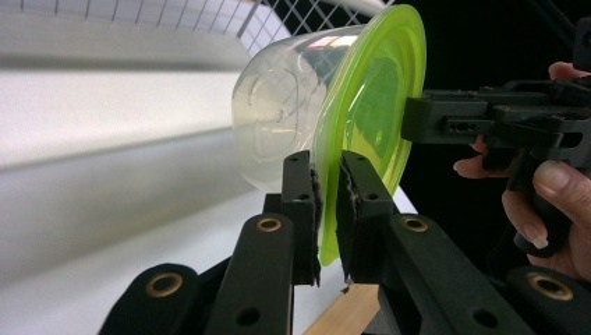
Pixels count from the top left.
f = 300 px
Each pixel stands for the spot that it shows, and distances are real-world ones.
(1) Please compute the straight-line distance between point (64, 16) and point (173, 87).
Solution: approx 118mm
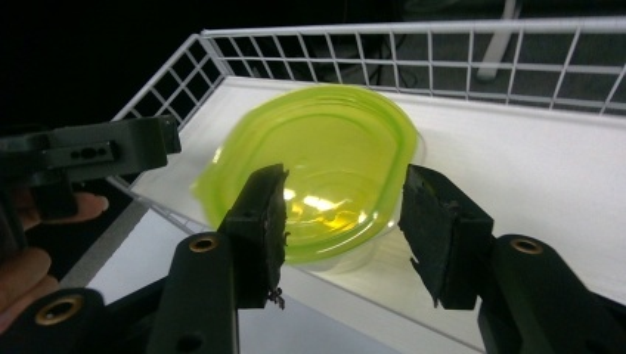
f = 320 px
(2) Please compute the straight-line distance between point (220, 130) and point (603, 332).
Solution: approx 283mm
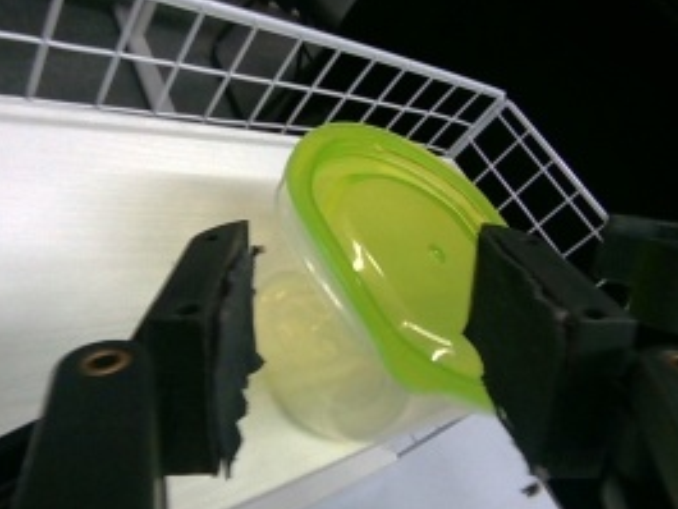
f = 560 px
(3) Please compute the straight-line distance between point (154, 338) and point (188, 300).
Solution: approx 8mm
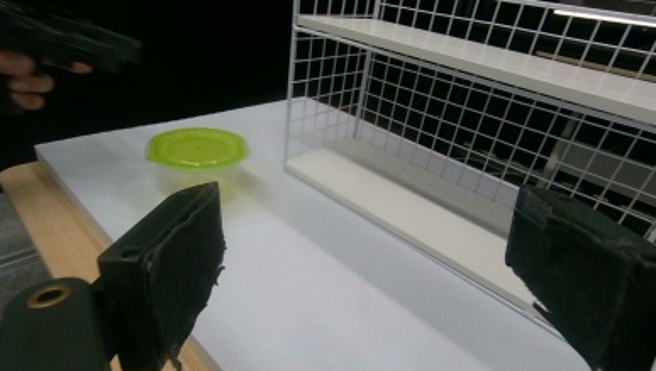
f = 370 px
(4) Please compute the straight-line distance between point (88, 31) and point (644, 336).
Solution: approx 469mm
